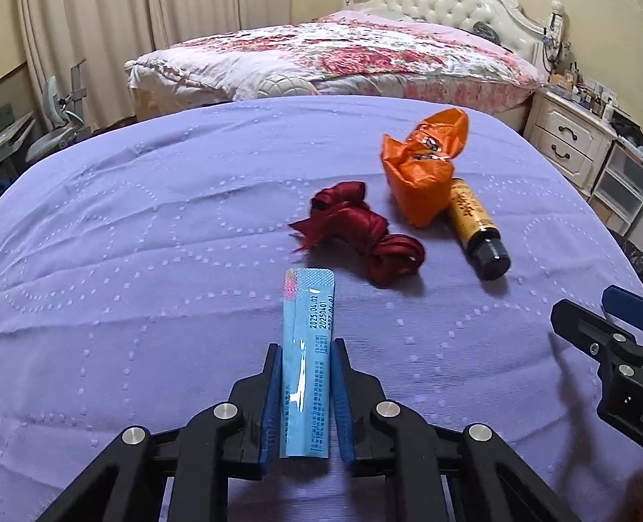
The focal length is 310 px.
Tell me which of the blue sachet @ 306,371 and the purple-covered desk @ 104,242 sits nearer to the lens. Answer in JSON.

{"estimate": "blue sachet"}

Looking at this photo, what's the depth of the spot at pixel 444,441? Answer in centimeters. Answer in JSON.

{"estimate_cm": 6.8}

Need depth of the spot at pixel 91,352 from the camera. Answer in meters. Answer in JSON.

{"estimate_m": 0.118}

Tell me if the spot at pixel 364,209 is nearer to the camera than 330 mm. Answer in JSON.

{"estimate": true}

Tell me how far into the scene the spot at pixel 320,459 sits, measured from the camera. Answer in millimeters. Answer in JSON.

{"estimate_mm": 96}

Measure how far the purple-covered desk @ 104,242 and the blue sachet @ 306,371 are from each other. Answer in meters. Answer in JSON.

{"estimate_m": 0.170}

